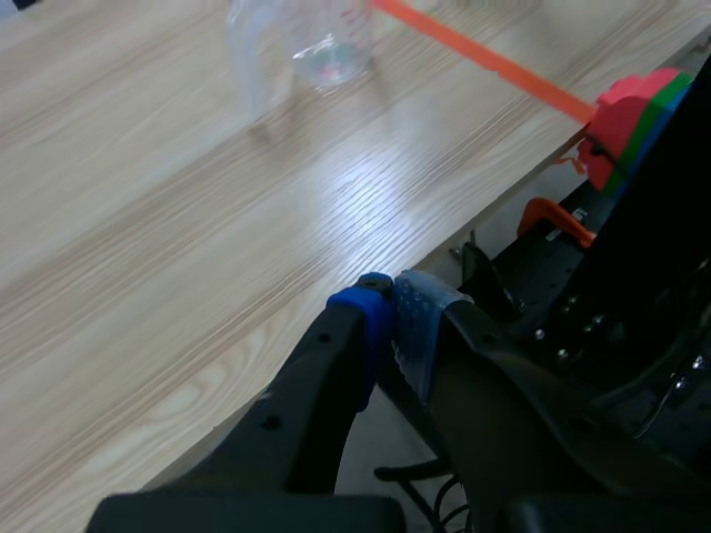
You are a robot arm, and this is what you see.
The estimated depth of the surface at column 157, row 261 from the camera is 323 millimetres.
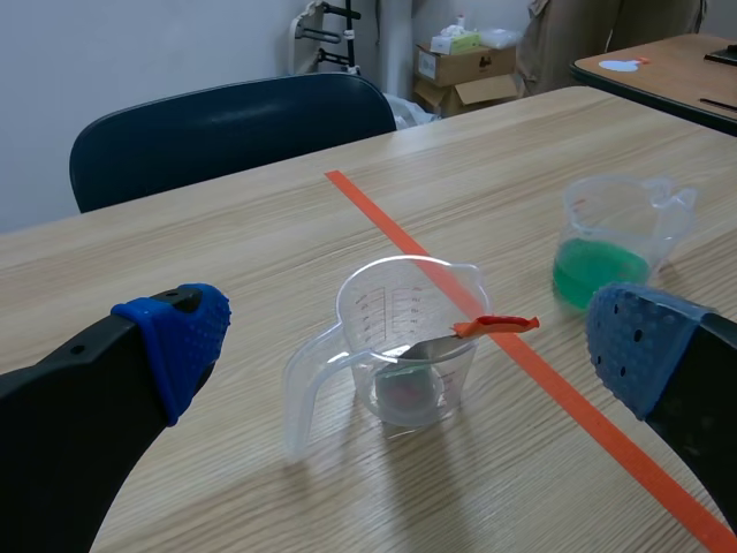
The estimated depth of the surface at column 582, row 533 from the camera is 255 millimetres.
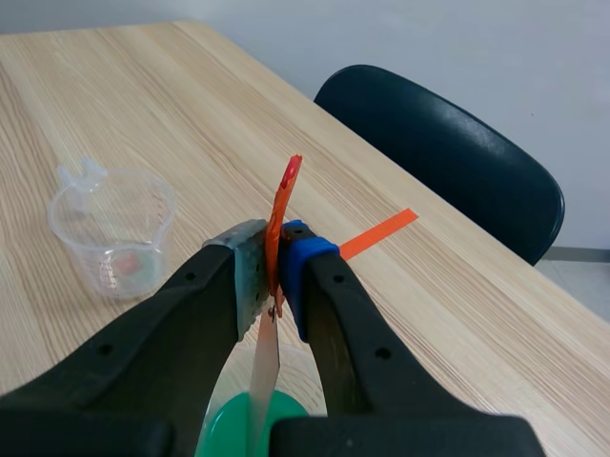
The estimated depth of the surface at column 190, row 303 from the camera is 79 millimetres.
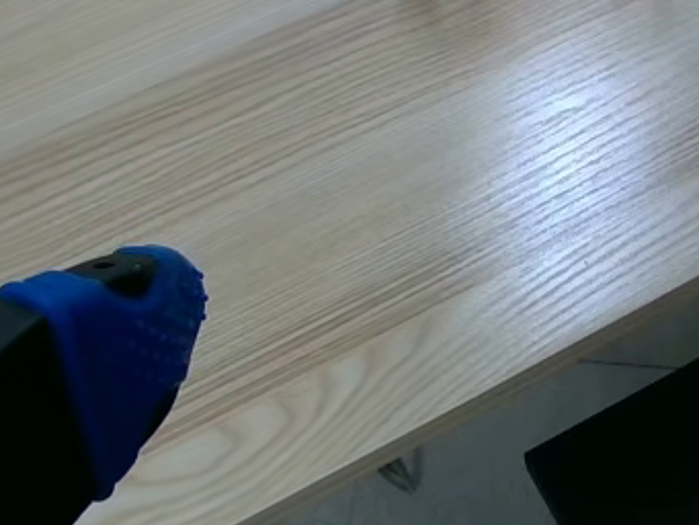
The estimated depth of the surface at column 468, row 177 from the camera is 310 millimetres.
